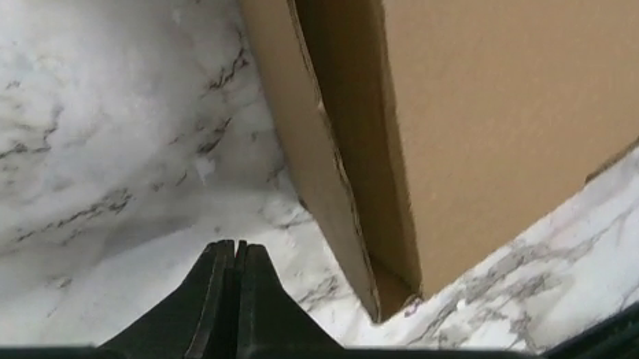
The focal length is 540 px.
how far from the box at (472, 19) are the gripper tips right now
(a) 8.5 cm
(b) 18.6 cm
a
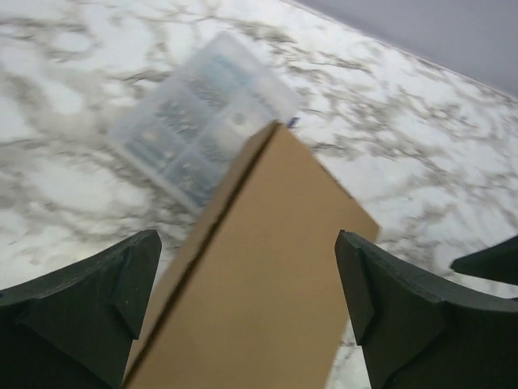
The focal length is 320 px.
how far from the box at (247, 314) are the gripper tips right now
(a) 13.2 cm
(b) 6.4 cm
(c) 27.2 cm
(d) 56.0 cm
a
